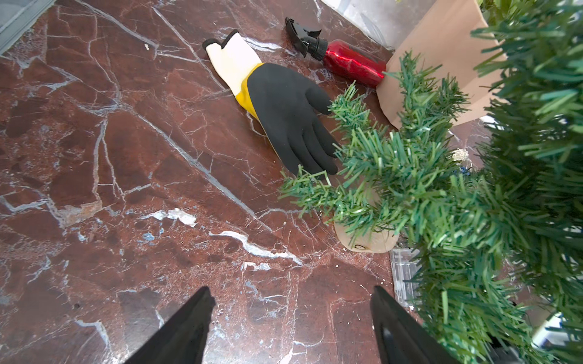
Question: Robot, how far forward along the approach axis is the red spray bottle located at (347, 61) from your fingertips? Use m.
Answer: About 0.345 m

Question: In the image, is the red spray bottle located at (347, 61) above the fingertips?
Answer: Yes

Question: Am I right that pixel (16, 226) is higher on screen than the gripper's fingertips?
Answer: Yes

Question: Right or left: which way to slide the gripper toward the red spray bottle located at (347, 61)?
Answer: Right

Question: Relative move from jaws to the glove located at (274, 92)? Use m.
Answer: 0.022 m to the left; 0.062 m up; 0.248 m forward

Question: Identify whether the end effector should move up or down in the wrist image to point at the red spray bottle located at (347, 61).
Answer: Up

